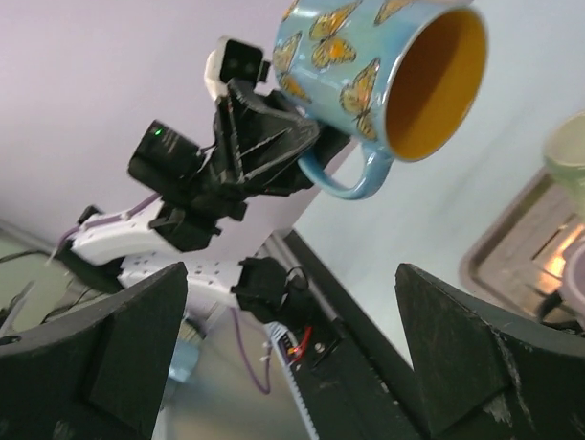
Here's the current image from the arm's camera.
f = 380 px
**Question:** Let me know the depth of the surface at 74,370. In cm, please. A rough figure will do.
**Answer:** 7 centimetres.

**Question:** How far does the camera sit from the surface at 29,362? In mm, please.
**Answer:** The camera is 60 millimetres from the surface at 29,362.

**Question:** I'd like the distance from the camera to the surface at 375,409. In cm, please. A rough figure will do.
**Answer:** It's 45 centimetres away.

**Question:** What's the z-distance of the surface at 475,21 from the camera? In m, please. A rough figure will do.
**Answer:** It's roughly 0.20 metres from the lens.

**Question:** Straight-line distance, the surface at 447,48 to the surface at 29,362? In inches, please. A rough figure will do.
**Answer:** 10 inches

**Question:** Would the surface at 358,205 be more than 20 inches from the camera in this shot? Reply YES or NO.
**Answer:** YES

